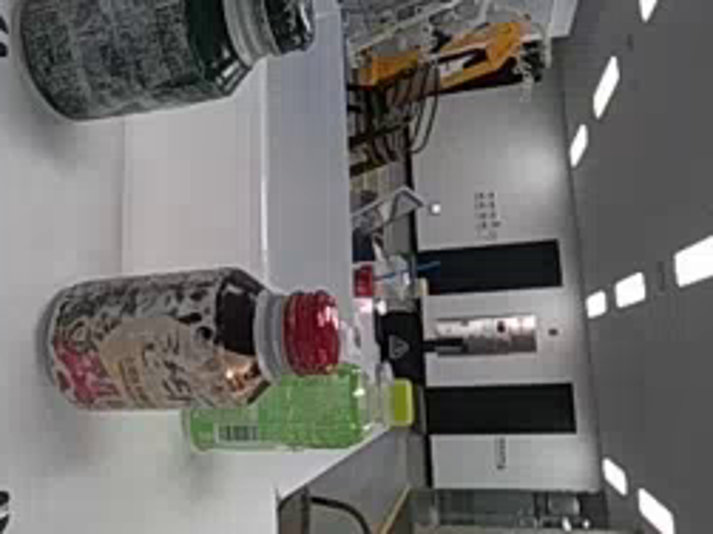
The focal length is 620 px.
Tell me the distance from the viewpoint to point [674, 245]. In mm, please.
Approximately 5284 mm.
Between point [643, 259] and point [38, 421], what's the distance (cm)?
Roughly 640.0 cm.
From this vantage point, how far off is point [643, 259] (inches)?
Looks like 236.9 in.
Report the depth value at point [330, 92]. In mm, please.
It's 643 mm away.
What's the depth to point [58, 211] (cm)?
I'd say 29.2 cm.
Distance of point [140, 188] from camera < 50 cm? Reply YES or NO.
YES
